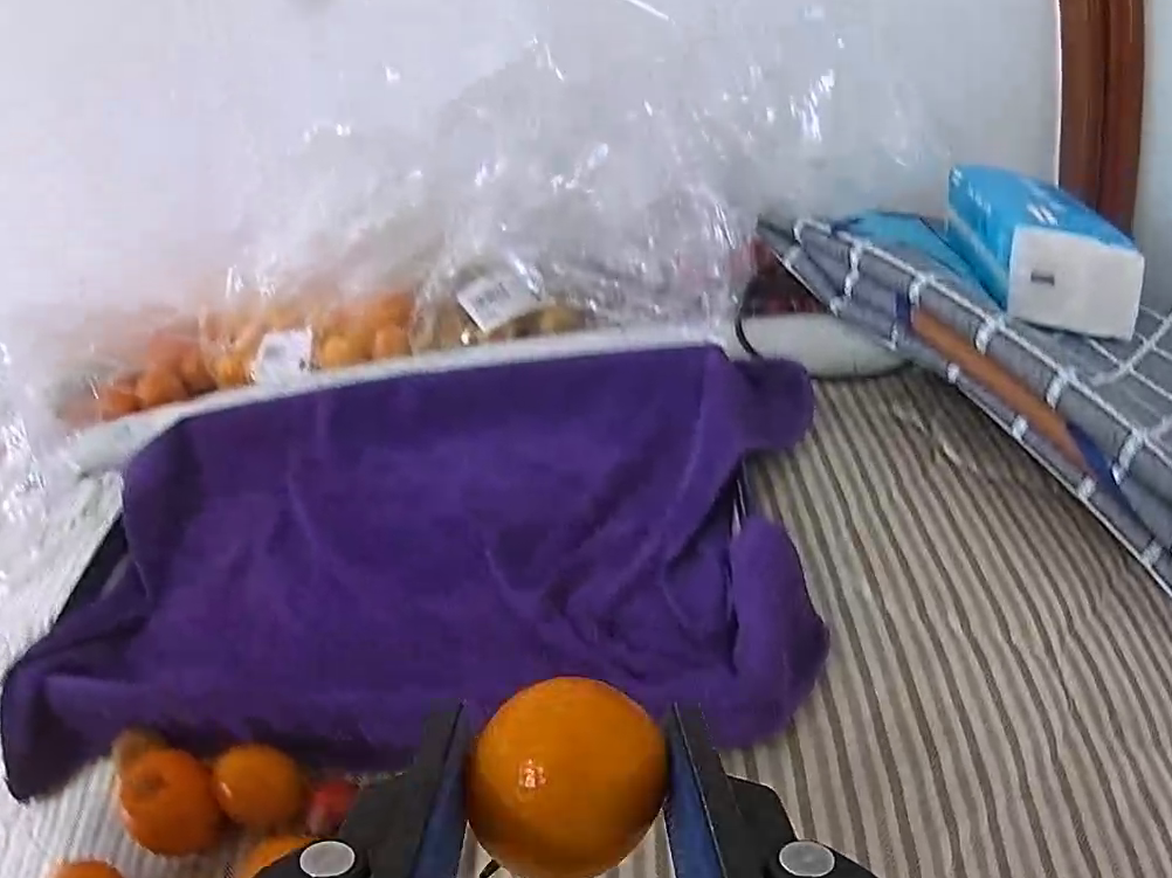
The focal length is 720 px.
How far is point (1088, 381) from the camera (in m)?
0.248
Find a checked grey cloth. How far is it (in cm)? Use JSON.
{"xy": [1166, 422], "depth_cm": 25.8}
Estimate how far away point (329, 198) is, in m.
0.449
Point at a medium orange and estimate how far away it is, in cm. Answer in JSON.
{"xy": [567, 775], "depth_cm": 9.8}
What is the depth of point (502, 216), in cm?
42.0
